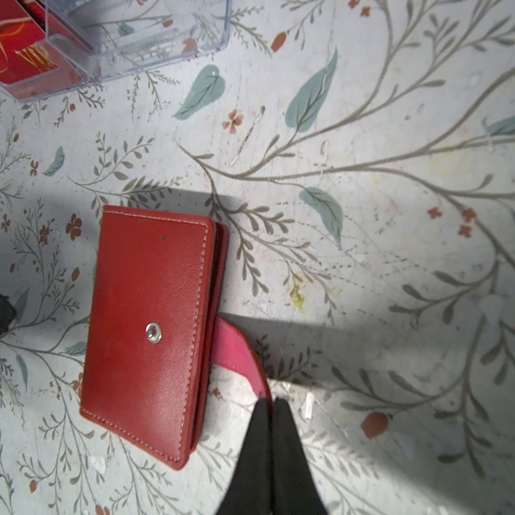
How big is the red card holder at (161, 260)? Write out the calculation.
Real size ≈ 10.2 cm
Opposite edges: (137, 445), (167, 213)
Apparent size = √((167 − 137)² + (445 − 213)²) = 234 px
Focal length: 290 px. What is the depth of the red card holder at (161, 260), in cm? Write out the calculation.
Distance from the camera = focal length × real size / apparent size = 290 × 10.2 / 234 = 12.6 cm
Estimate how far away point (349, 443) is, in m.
0.11
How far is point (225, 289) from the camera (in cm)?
13.6
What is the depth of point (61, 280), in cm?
19.7
